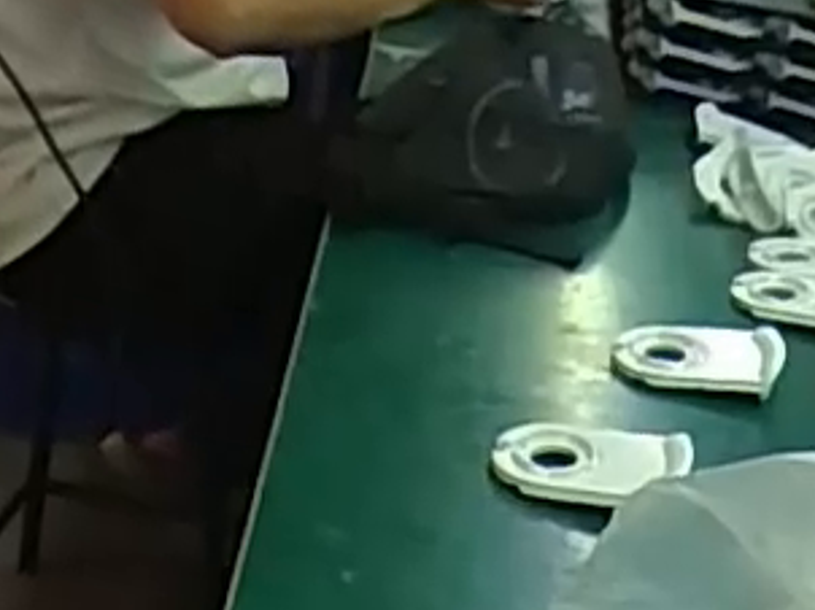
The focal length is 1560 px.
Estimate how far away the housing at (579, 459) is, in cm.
67.5
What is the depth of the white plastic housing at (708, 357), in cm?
79.1
